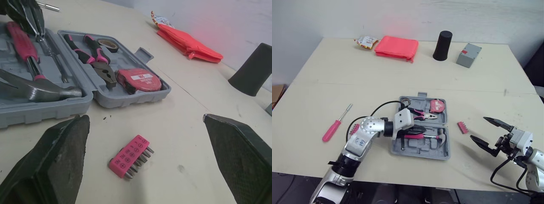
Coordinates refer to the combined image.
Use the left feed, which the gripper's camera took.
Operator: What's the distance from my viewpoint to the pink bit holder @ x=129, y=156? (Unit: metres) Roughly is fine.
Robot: 0.15 m
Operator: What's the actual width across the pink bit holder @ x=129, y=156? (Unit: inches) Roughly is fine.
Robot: 1 in
